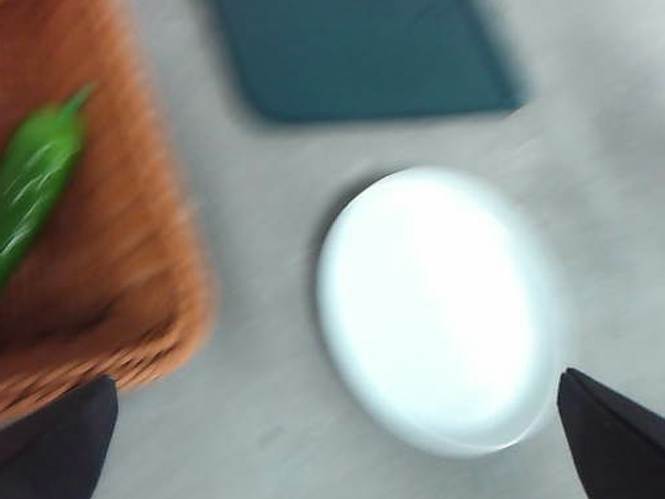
[request] If the gripper moves 8 in in the direction it points, is it still short of the white plate at pixel (x=436, y=304), or not? Write 1 for yes and 0 for no.
[reply] 1
[request] In this wrist-cam shot, is the white plate at pixel (x=436, y=304) right of the fingers? Write 1 for yes and 0 for no.
[reply] 1
